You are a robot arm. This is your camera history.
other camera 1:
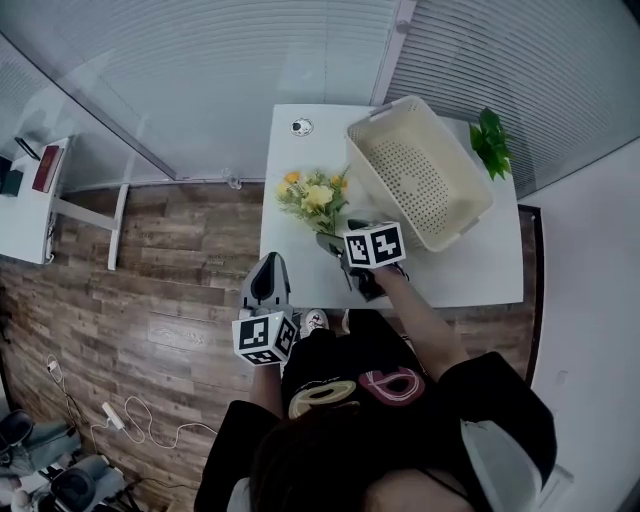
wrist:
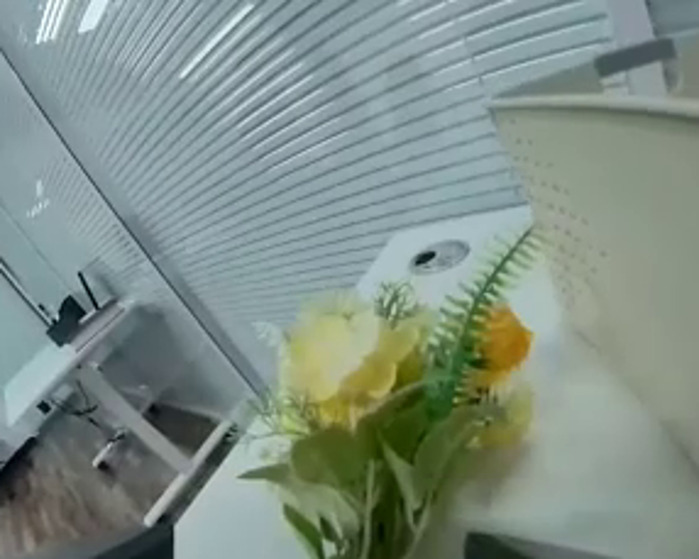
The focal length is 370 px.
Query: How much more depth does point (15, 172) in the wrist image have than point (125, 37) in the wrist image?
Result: 21.3 inches
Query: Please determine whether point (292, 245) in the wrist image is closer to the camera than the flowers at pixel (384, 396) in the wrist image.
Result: No
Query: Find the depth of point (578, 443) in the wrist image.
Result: 6.1 inches
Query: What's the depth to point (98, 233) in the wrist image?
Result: 42.4 inches
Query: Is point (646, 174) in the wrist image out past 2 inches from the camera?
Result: Yes
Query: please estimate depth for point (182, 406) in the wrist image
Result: 74.6 inches
